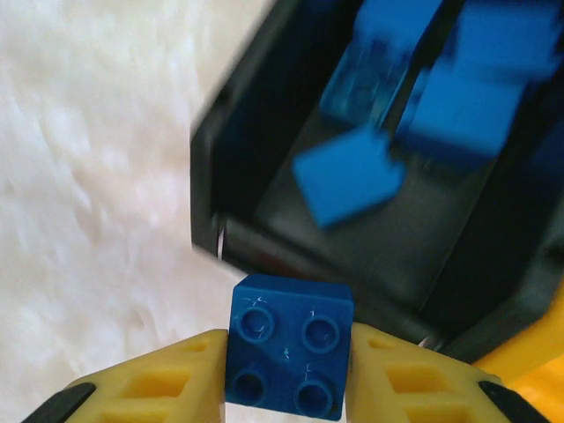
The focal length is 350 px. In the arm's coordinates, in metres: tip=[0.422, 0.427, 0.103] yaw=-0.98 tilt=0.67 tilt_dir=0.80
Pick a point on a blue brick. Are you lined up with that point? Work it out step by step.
Blue brick: at (347, 175)
Spot straight below the gripper: (284, 346)
Offset right in the image ≈ 0.021 m
Offset up in the image ≈ 0.063 m
Image right, in the arm's axes = (cos(yaw), sin(yaw)) = (cos(-0.98), sin(-0.98)) = (0.557, -0.830)
Image up, in the arm's axes = (-sin(yaw), cos(yaw)) = (0.830, 0.557)
Move = offset right · image right + offset up · image up = 0.021 · (0.557, -0.830) + 0.063 · (0.830, 0.557) = (0.064, 0.018) m
Goal = tip + move = (0.422, 0.427) + (0.064, 0.018) = (0.486, 0.445) m
Length of the move = √(0.064² + 0.018²) = 0.066 m
Lined up (within 0.02 m)? 0.066 ≥ 0.02, so no
